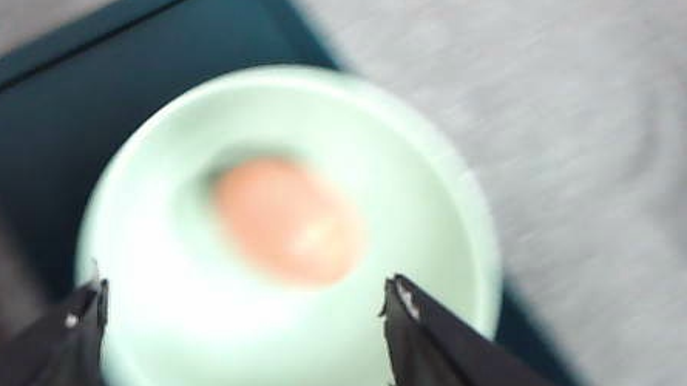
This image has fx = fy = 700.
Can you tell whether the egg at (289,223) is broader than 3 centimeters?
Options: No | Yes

Yes

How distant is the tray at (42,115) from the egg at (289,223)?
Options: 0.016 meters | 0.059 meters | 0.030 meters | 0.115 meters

0.115 meters

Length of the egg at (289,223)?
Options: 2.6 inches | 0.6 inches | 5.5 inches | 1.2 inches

2.6 inches

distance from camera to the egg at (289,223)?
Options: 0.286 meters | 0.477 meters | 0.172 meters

0.286 meters

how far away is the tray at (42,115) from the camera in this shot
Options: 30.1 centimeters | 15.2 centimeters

30.1 centimeters

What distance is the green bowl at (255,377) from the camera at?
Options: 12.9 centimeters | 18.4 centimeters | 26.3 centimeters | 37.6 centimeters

26.3 centimeters

